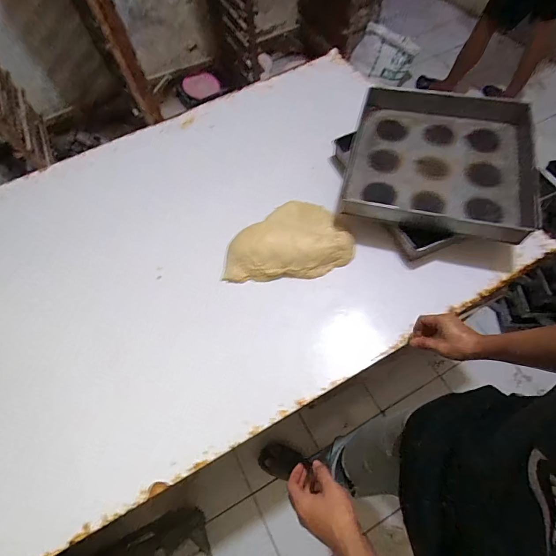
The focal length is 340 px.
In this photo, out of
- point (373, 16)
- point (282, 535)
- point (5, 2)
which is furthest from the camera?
point (373, 16)

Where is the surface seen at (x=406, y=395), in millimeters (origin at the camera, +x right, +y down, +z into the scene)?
(518, 475, 1375)

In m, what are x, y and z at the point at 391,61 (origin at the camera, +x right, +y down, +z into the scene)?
(0.667, -1.276, 2.004)

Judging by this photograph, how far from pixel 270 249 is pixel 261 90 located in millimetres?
626

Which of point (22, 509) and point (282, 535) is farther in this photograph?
point (282, 535)

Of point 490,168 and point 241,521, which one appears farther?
point 241,521

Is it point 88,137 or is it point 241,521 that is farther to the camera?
point 88,137

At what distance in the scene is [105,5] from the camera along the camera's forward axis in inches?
49.84

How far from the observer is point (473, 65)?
2085 mm

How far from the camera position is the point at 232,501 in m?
1.284

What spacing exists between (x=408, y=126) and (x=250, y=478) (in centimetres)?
134.6

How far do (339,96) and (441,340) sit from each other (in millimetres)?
842

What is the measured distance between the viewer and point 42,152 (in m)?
1.707

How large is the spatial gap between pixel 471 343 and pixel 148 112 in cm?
174.5

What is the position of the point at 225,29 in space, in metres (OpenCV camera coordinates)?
(-0.271, -1.279, 1.749)

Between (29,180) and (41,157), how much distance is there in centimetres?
82.8

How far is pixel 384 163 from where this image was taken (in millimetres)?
898

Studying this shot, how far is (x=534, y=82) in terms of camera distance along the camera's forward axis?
2059 mm

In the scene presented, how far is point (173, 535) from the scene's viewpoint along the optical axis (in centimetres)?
121.0

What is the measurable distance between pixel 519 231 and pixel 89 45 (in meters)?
2.083

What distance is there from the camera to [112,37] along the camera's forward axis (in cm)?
137.1

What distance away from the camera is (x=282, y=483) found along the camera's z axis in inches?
51.32

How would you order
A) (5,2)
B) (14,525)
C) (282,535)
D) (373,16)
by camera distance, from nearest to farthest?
(14,525) < (282,535) < (5,2) < (373,16)
